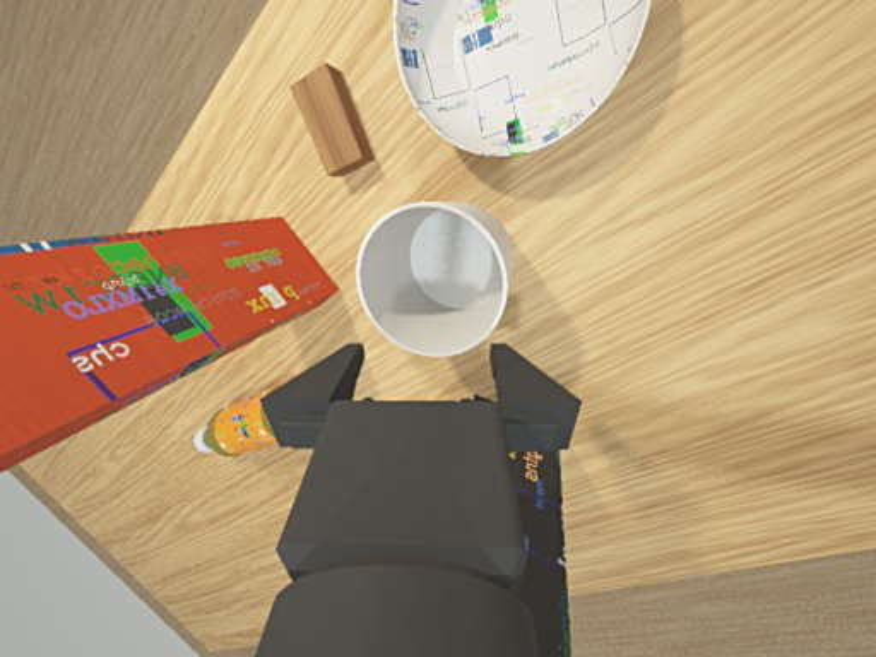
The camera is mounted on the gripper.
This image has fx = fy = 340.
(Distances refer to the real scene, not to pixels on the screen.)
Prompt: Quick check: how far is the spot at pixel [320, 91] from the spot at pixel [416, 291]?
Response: Roughly 0.149 metres.

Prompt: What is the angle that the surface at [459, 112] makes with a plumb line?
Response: Roughly 56°.

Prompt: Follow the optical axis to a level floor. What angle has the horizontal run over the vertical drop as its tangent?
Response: Roughly 27°.

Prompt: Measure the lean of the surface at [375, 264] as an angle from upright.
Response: Roughly 2°.

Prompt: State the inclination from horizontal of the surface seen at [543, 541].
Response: Roughly 90°.

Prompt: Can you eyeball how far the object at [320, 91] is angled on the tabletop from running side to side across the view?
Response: Roughly 69°.

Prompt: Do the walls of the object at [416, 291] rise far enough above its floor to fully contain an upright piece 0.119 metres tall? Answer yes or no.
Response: No.

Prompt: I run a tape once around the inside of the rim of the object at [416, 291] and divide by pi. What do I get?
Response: Roughly 0.085 metres.

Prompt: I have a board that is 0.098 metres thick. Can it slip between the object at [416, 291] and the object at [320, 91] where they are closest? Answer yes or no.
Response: No.

